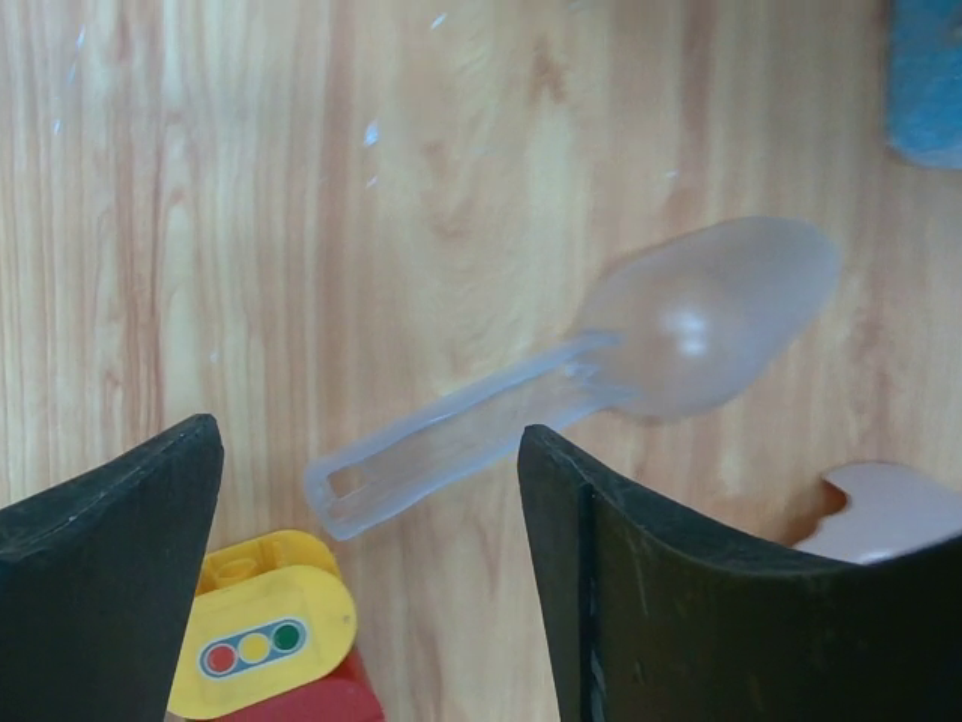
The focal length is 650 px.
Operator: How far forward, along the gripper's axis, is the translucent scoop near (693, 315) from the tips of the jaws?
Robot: The translucent scoop near (693, 315): 3.5 inches.
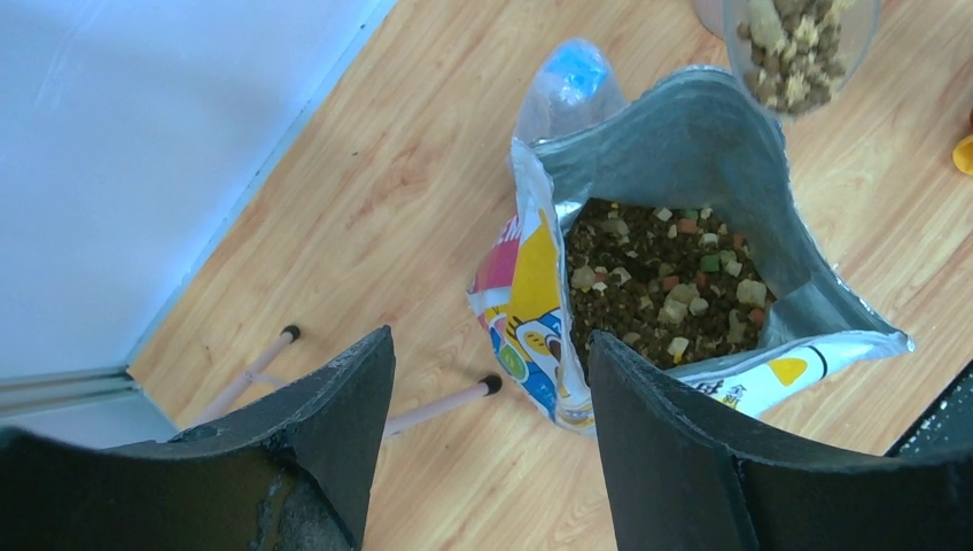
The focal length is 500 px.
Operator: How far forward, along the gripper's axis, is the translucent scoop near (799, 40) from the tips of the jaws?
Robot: The translucent scoop near (799, 40): 4.4 inches.
